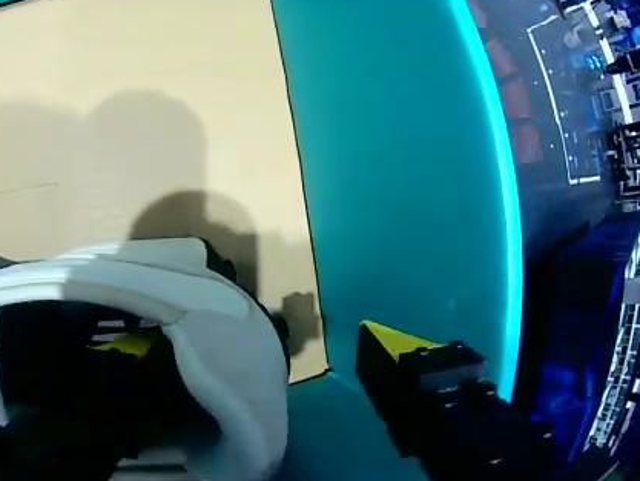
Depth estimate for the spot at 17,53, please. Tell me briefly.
From where the picture was taken, the spot at 17,53 is about 11 centimetres away.
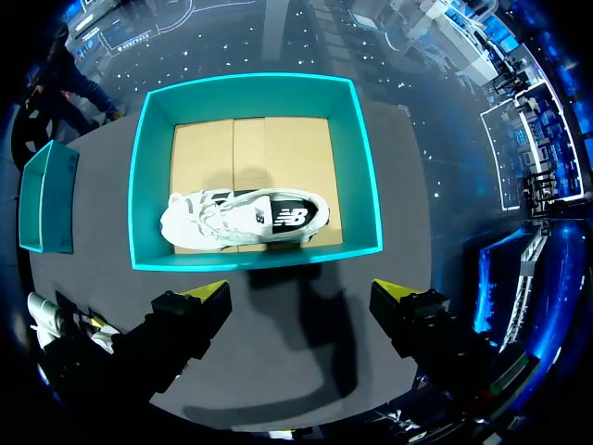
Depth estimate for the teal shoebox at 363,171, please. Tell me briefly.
From where the picture was taken, the teal shoebox at 363,171 is about 29 centimetres away.
